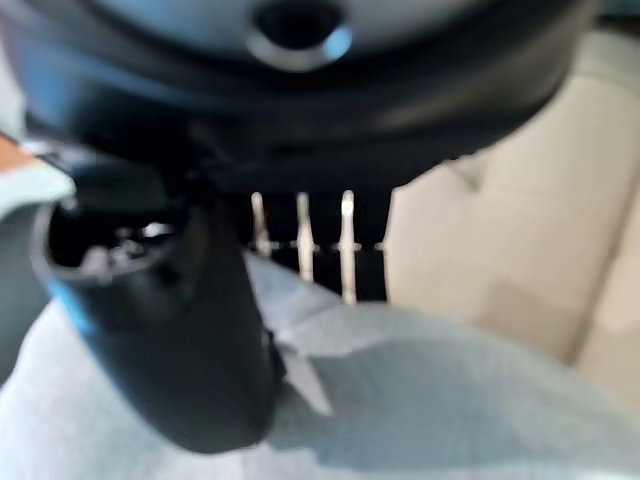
Question: Guess how far the spot at (317,307) is from the lens. In cm, please. Leave out the unit.
Answer: 10.6

Question: Not the pixel distance, the real one: how far is the spot at (280,180) from the spot at (317,307)? In cm, please. Leave out the unit.
Answer: 5.0

Question: between the spot at (349,331) and the spot at (280,180) which is further from camera
Answer: spot at (349,331)

Question: Tell me how far into the scene the spot at (389,171) sits, measured from the camera. In cm, please. Leave out the unit.
Answer: 7.2

Question: For this image, determine the depth of the spot at (361,369). In cm, please. Leave out the unit.
Answer: 9.5

